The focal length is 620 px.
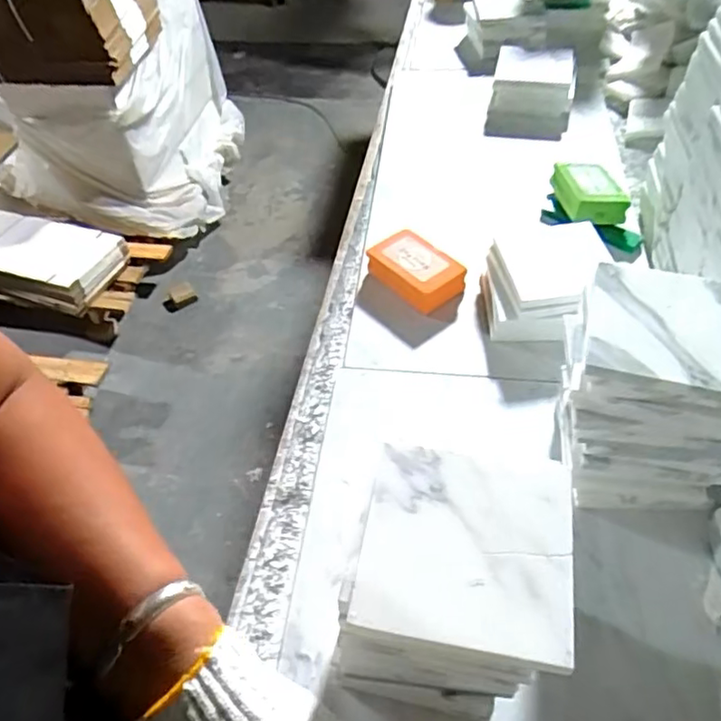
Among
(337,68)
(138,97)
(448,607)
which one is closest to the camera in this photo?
(448,607)

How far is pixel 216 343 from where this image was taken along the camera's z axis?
1.547m

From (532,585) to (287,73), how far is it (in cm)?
169.9

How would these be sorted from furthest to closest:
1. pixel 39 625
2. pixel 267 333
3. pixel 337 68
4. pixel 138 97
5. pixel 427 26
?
pixel 337 68
pixel 267 333
pixel 138 97
pixel 427 26
pixel 39 625

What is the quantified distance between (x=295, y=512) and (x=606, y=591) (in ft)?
0.779

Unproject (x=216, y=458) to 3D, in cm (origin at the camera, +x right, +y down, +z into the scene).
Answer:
(-31.4, 21.5, 136.7)

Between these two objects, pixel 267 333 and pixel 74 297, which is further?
pixel 267 333

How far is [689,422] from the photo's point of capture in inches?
15.52

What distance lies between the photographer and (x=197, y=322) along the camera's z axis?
157.7cm

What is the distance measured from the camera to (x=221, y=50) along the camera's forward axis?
1.696 metres

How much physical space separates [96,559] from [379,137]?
65.1cm

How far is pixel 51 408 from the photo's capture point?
1.126 feet

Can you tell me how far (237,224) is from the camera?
5.499 ft

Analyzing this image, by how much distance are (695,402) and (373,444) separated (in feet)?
0.812

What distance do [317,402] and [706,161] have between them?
38.6 centimetres

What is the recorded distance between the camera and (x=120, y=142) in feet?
4.525

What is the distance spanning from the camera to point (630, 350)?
383 millimetres

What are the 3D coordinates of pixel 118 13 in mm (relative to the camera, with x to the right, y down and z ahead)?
(-448, -642, 1155)

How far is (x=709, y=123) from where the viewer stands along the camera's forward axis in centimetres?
50.3

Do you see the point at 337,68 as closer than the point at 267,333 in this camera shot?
No

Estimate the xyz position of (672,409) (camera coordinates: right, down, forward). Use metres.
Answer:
(0.195, 0.031, 0.391)

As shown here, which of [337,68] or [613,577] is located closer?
[613,577]

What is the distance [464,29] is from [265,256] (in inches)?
36.11
